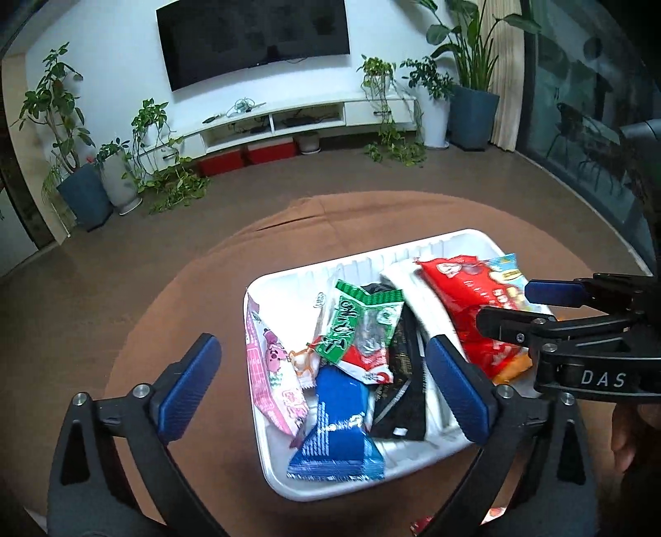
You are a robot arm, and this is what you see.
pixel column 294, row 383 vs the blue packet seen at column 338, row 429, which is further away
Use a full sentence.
Of pixel column 294, row 383 and the blue packet seen at column 338, row 429, the more remote from the camera is pixel column 294, row 383.
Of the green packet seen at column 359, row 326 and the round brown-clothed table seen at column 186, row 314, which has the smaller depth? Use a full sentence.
Comparing the green packet seen at column 359, row 326 with the round brown-clothed table seen at column 186, row 314, the nearer to the camera is the green packet.
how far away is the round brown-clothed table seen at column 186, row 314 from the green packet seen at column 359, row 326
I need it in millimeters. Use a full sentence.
The estimated distance from the round brown-clothed table seen at column 186, row 314 to the green packet seen at column 359, row 326 is 196 mm.
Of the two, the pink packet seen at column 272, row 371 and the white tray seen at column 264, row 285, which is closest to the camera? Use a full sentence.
Between the pink packet seen at column 272, row 371 and the white tray seen at column 264, row 285, the one more in the foreground is the pink packet.
